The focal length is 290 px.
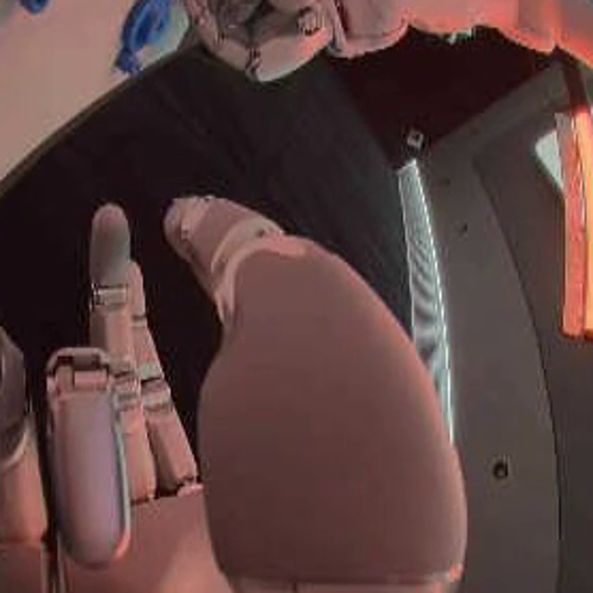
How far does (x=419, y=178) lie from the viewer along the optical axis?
2856mm

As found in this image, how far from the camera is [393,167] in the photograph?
124.81 inches

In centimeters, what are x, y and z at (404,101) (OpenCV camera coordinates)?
(116.9, -154.5, 270.1)

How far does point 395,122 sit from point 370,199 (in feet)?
4.34

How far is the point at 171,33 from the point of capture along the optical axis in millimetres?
301

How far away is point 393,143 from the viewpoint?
3.00m

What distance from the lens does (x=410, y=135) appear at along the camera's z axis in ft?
9.52

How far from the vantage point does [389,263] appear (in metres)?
2.10

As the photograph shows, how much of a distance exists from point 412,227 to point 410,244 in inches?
6.57

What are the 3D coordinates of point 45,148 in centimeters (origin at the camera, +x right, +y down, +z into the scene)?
(-22.2, -12.1, 18.7)

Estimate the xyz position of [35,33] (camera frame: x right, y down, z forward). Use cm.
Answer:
(-13.9, -13.4, 9.6)

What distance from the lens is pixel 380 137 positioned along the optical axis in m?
2.97

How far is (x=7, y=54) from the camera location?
84 millimetres

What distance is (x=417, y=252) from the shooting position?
98.61 inches
